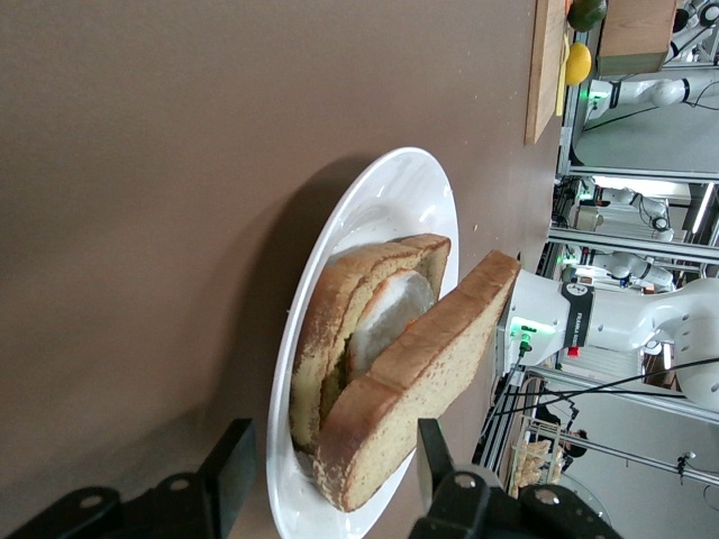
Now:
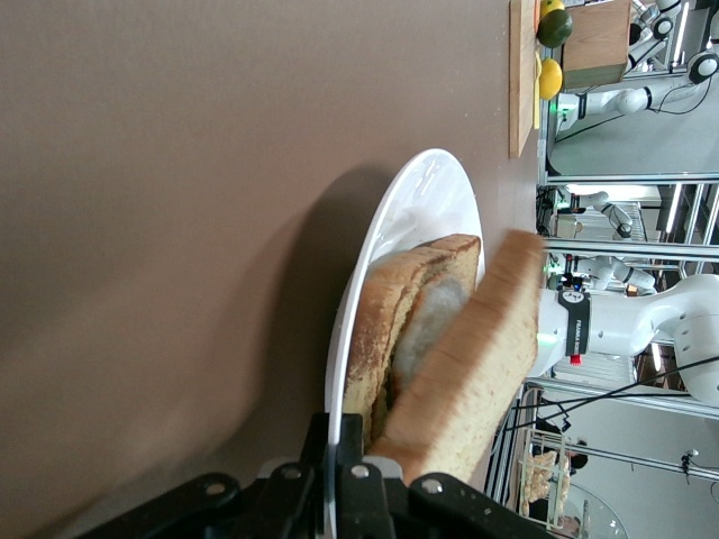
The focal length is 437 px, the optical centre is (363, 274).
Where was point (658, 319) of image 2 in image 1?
[660, 318]
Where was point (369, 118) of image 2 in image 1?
[361, 95]
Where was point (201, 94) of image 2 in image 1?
[177, 64]
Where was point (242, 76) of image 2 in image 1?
[221, 48]
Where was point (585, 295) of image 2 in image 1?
[589, 289]
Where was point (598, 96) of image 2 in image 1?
[633, 85]
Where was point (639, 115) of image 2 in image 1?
[674, 108]
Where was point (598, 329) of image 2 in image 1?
[598, 323]
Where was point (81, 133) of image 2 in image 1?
[52, 95]
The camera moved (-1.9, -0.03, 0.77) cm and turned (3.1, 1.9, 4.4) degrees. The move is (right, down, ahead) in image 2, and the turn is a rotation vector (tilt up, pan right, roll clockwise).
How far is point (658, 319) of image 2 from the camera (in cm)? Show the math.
Match in image 1: (660, 318)
Lens distortion: small
Corrected for the turn = (660, 318) rotated by (-3.1, -1.9, -4.4) degrees = (644, 319)
Disparity in x = 644 - 658 = -14 px
Pixels from centre = 644 - 363 = 281 px
Depth = (focal length * move right - pixels from centre * move ahead) / disparity = (437 * (-1.9) - 281 * 0.77) / (-14) = (-830.3 - 216.37) / (-14) = -1046.67 / (-14) = 74.8 cm
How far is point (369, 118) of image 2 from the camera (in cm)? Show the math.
Match in image 1: (361, 95)
Lens distortion: small
Corrected for the turn = (361, 95) rotated by (-3.1, -1.9, -4.4) degrees = (334, 123)
Disparity in x = 334 - 369 = -35 px
Pixels from centre = 334 - 363 = -29 px
Depth = (focal length * move right - pixels from centre * move ahead) / disparity = (437 * (-1.9) - (-29) * 0.77) / (-35) = (-830.3 - (-22.33)) / (-35) = -807.97 / (-35) = 23.1 cm
